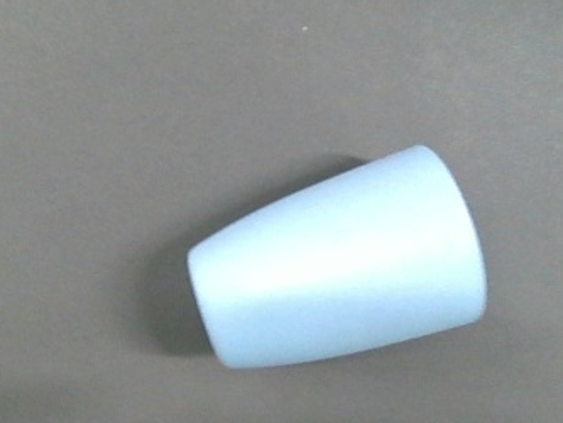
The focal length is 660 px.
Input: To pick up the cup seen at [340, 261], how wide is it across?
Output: I'd say 2.7 in.
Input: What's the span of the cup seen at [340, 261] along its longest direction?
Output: around 4.1 in
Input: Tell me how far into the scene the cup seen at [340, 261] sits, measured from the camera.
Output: I'd estimate 9.5 in.
